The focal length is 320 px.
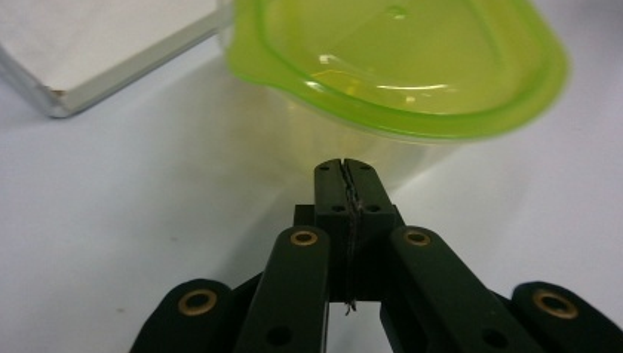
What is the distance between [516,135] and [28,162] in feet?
0.725

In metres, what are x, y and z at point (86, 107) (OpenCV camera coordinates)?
(-0.097, -0.030, 0.138)

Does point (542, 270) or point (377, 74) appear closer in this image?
point (542, 270)

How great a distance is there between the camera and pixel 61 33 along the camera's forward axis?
141 millimetres

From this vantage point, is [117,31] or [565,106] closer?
[117,31]

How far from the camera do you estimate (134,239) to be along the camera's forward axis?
4.55 inches

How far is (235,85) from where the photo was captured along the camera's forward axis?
15.7 centimetres

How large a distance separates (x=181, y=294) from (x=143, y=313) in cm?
6.1

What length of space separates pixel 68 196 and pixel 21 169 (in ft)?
0.074

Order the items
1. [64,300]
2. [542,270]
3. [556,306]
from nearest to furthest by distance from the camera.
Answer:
[556,306], [64,300], [542,270]

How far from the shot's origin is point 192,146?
13.8 cm

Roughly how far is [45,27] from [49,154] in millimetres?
61

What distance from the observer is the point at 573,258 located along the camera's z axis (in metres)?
0.135

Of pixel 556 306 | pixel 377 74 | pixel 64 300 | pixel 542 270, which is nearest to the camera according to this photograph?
pixel 556 306

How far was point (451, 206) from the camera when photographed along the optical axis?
0.140 m

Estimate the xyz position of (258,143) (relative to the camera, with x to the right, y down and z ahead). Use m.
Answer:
(-0.023, -0.015, 0.143)

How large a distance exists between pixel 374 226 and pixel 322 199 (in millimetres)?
15

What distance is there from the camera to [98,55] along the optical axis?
138 millimetres

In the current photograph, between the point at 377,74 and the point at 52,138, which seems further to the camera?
the point at 377,74

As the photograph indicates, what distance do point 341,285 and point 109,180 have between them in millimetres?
102

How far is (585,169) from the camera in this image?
0.160 metres

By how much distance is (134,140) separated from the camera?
0.135 m

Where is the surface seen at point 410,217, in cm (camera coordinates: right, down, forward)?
(4.1, 1.7, 13.4)
